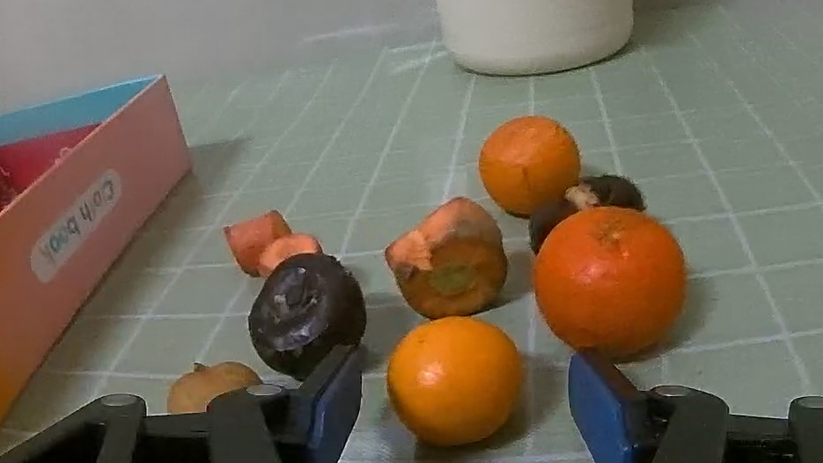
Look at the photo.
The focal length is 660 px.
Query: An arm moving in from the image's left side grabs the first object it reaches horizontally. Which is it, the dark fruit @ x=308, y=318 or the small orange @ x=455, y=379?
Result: The dark fruit.
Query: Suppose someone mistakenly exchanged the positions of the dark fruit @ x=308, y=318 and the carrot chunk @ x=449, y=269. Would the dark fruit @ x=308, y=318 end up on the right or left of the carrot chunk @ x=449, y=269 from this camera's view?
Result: Right.
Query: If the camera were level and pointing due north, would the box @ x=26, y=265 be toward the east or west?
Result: West.
